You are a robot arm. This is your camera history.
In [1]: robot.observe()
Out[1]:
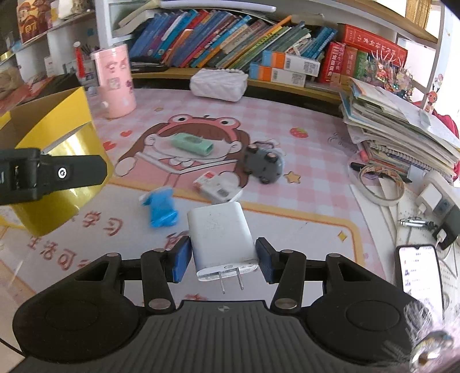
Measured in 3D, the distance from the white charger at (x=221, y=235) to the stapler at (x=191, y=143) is 22.2 centimeters.
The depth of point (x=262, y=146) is 28.7 centimeters.
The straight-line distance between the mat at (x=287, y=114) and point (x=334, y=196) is 24.5 centimeters.
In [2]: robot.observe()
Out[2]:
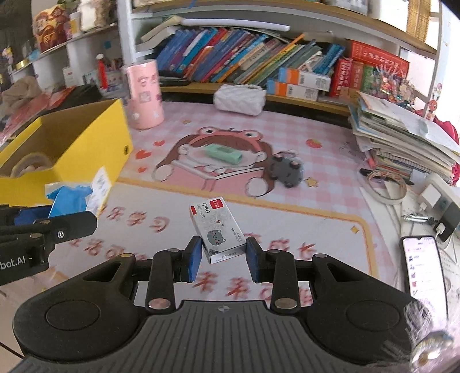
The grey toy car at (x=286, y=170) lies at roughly 31.9 centimeters from the camera.
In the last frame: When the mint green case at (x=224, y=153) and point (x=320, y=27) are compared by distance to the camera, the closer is the mint green case at (x=224, y=153).
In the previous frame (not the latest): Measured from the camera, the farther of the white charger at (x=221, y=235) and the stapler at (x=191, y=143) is the stapler.
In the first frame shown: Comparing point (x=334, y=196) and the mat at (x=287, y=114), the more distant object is the mat at (x=287, y=114).
